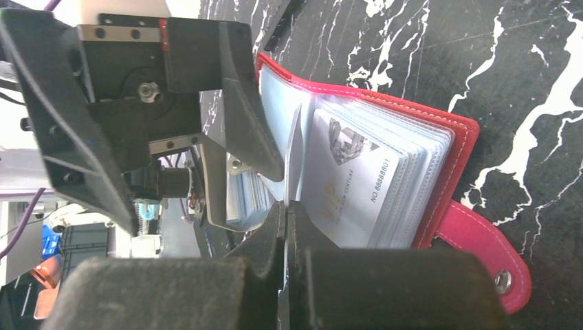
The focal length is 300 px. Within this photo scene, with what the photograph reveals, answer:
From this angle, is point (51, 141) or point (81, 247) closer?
point (51, 141)

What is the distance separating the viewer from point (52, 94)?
146 millimetres

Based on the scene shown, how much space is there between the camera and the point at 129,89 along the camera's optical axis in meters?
0.203

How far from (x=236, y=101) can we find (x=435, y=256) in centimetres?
20.0

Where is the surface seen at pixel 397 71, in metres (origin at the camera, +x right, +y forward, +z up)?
(0.065, 0.185, 0.060)

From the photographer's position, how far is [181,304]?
3.0cm

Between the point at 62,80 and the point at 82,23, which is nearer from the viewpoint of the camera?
the point at 62,80

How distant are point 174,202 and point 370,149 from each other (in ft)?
2.608

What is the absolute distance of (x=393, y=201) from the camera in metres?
0.125

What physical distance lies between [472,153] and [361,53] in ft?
0.357

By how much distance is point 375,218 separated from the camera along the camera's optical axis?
5.10 inches

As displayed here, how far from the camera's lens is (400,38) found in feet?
0.602

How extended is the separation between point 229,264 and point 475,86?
0.155 metres

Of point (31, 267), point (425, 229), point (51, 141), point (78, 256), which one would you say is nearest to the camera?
point (425, 229)

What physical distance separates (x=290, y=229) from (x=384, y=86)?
0.129 meters

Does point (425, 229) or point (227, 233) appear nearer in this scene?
point (425, 229)

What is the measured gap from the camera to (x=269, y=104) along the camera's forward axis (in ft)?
0.681

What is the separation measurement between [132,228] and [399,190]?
12.5 cm

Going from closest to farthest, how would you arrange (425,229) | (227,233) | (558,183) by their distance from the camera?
1. (558,183)
2. (425,229)
3. (227,233)

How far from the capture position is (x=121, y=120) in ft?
0.644

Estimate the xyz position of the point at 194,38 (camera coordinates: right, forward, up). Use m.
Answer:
(-0.069, 0.208, 0.091)

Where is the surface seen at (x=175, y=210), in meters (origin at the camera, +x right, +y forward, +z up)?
(-0.312, 0.796, -0.112)

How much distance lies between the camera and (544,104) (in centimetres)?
12.0
